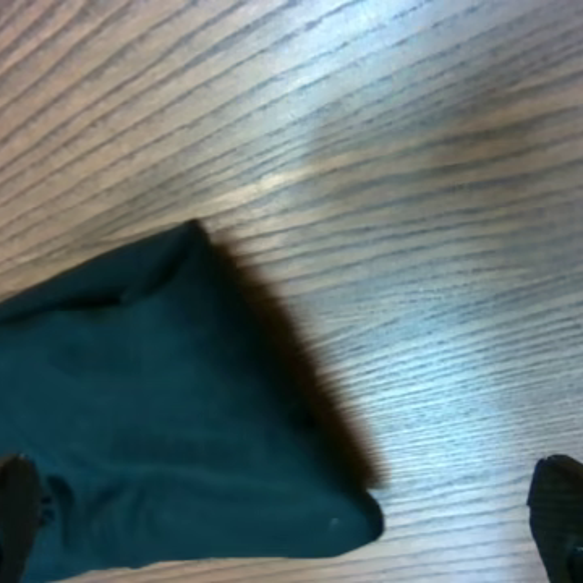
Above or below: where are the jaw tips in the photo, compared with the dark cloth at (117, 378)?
In the photo, the jaw tips are below the dark cloth at (117, 378).
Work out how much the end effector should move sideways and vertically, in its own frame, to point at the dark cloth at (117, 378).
The gripper should go 7.4 centimetres to the left and 6.1 centimetres down.
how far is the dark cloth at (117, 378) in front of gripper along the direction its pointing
Something like 12.3 centimetres.
